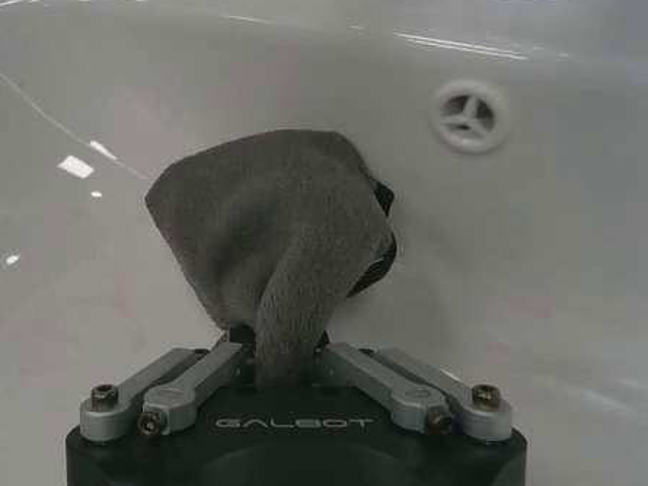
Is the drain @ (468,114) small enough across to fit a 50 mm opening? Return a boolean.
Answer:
True
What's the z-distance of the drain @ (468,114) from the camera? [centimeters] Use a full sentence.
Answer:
The z-distance from the camera to the drain @ (468,114) is 20.0 cm.
